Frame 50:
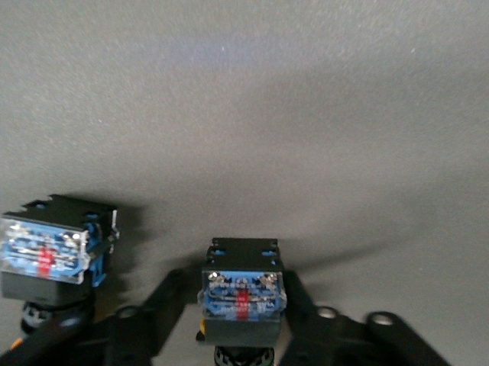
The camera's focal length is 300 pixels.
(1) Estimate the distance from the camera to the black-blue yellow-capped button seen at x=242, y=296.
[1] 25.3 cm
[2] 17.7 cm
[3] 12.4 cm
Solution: 3
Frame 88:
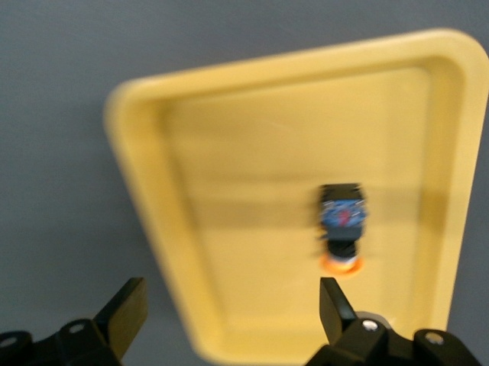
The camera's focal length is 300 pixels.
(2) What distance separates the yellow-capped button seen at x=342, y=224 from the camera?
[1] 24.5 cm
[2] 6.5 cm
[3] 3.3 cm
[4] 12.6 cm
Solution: 1
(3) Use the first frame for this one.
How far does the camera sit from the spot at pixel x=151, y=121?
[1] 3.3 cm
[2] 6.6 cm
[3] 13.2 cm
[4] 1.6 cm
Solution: 3
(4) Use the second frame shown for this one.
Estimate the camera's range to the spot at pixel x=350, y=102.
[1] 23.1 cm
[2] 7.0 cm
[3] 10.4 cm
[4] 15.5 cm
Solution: 1
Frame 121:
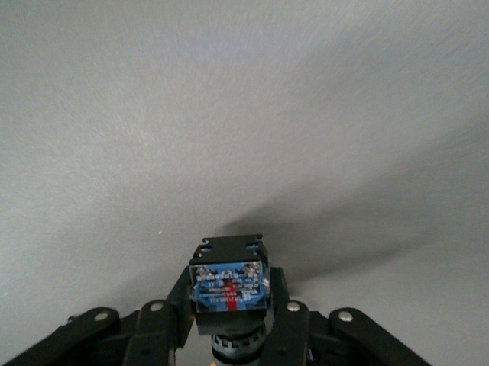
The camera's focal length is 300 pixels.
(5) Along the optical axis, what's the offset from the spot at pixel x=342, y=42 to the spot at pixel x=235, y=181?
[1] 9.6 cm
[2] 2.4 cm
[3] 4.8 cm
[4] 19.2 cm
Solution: 2
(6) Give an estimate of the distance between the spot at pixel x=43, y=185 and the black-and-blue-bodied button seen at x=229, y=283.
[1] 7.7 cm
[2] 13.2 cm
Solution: 2
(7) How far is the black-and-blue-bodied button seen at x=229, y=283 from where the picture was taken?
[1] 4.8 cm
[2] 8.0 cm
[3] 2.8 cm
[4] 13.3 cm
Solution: 4
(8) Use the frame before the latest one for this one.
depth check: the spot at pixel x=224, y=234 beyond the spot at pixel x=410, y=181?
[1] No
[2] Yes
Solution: 2
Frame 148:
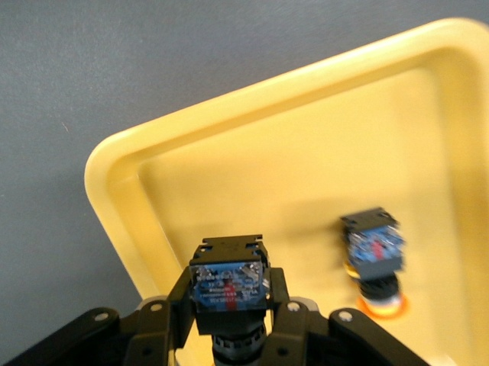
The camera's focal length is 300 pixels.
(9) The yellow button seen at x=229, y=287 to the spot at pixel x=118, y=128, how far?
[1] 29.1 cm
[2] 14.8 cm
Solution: 2
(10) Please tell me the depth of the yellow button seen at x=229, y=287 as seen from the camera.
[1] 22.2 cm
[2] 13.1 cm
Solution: 2
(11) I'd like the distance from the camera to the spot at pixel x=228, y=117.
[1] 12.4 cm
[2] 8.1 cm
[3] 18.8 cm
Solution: 3
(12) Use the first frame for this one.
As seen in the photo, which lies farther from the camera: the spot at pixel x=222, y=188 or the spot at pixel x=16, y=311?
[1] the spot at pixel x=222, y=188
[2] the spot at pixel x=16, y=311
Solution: 2
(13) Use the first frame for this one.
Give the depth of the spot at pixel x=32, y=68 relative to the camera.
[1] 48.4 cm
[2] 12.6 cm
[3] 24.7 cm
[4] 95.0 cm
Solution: 2
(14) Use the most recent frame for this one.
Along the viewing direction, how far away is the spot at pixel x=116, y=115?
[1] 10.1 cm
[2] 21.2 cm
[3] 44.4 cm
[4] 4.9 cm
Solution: 2
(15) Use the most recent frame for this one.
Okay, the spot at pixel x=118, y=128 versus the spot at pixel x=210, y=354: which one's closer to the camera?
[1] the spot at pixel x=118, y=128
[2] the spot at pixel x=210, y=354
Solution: 1
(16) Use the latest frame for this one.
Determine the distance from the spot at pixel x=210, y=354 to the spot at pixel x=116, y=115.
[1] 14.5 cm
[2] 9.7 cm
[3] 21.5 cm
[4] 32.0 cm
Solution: 3
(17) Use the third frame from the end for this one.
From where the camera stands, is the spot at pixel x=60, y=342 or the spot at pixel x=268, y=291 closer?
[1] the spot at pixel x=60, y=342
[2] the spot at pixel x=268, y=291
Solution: 1
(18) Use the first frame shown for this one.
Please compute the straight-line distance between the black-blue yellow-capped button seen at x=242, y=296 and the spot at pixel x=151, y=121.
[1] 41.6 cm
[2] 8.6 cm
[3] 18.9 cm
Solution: 2
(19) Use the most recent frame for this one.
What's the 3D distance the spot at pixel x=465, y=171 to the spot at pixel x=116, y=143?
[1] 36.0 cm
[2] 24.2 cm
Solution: 2
